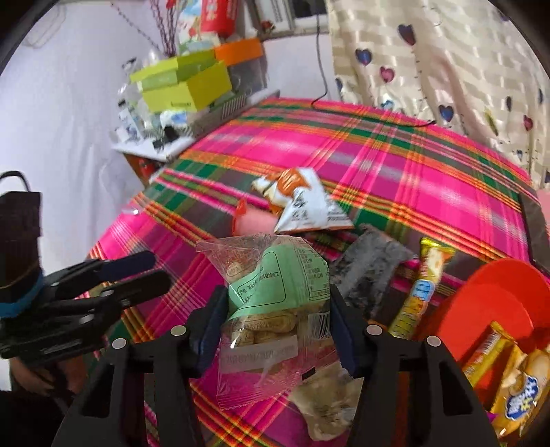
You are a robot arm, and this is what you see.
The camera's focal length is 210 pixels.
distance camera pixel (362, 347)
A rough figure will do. ~3in.
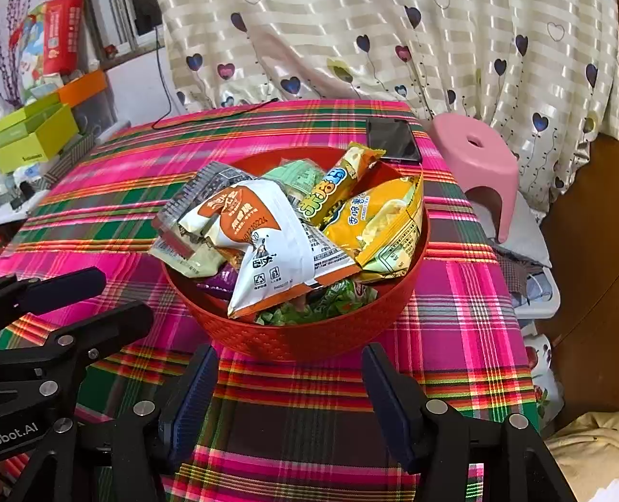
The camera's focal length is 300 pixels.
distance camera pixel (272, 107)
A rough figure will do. ~23in.
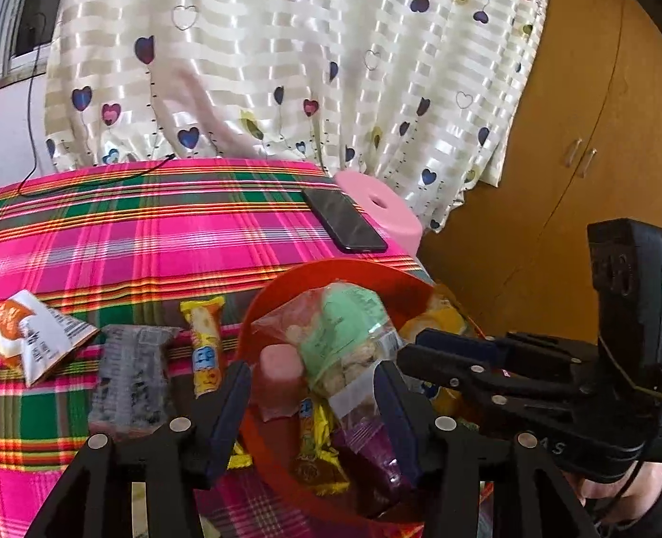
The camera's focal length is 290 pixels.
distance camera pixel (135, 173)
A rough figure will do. ~15in.
